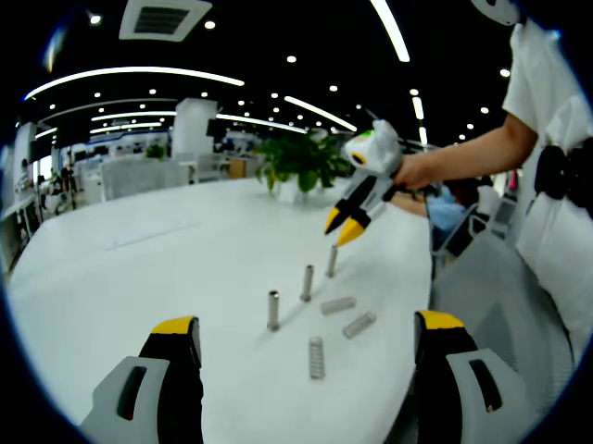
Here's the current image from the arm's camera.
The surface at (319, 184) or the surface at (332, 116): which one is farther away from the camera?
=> The surface at (332, 116)
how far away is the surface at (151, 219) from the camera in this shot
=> Approximately 47.3 centimetres
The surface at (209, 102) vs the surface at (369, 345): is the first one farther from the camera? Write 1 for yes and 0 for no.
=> 1
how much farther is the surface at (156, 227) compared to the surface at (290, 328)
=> Approximately 21.0 centimetres
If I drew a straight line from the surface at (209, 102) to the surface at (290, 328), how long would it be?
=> Approximately 605.1 centimetres
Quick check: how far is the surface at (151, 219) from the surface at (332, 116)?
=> Approximately 598.8 centimetres
